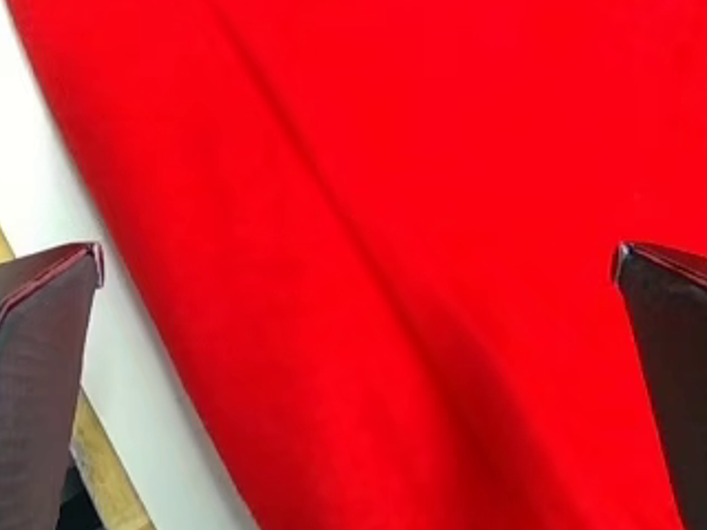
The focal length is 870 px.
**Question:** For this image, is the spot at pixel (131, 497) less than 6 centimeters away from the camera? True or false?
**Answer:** false

